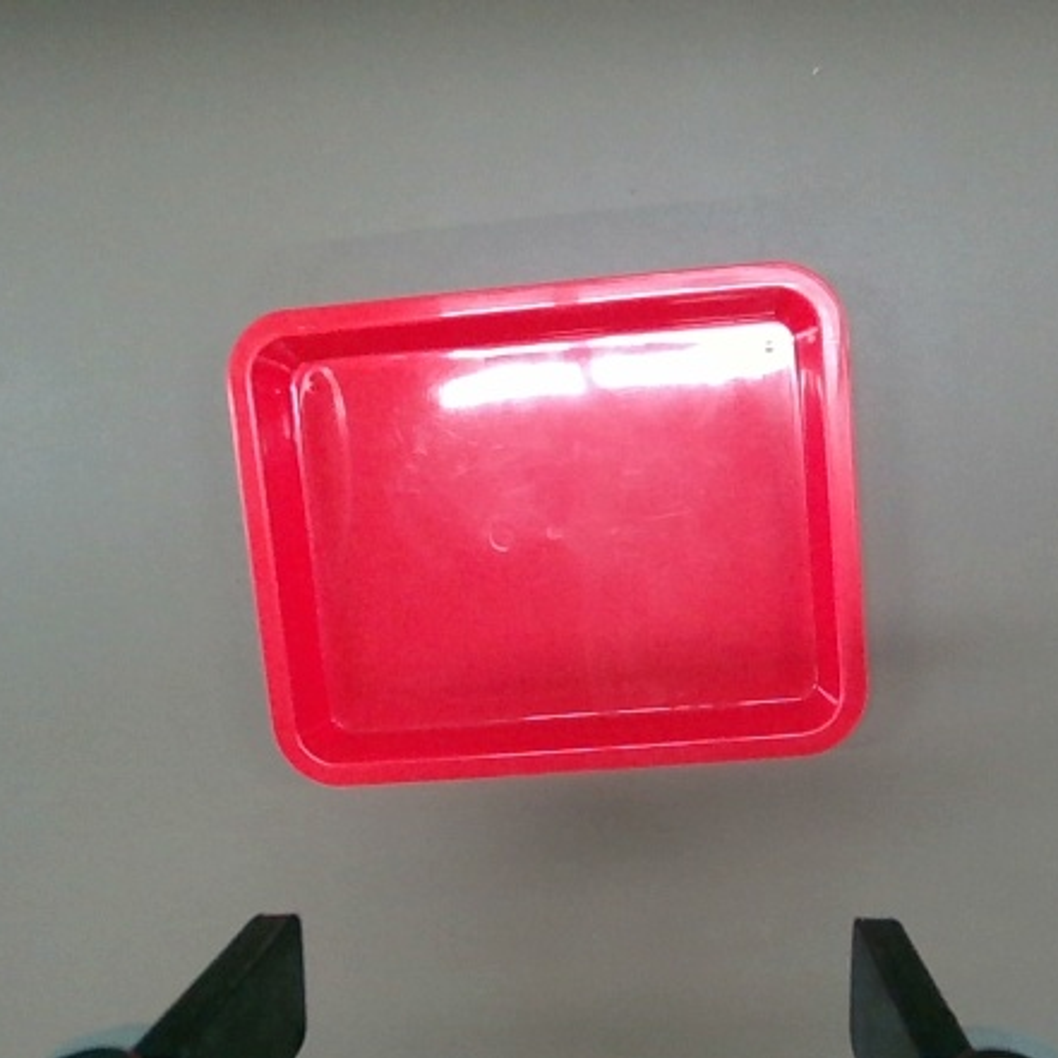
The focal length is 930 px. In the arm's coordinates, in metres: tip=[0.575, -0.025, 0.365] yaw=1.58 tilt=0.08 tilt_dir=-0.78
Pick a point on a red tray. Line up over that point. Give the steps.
Red tray: pixel (545, 517)
Where the gripper would land: (656, 601)
Error right in the picture: about -0.063 m
Error up in the picture: about 0.050 m
Picture right, in the arm's axes = (cos(yaw), sin(yaw)) = (cos(1.58), sin(1.58)) = (-0.009, 1.000)
Picture up, in the arm's axes = (-sin(yaw), cos(yaw)) = (-1.000, -0.009)
Move = error right * picture right + error up * picture up = -0.063 * (-0.009, 1.000) + 0.050 * (-1.000, -0.009) = (-0.049, -0.063) m
Target = tip + move = (0.575, -0.025) + (-0.049, -0.063) = (0.526, -0.088) m
Distance to move = sqrt((-0.049)^2 + (-0.063)^2) = 0.080 m
Lined up already (within 0.02 m)? 0.080 >= 0.02, so no
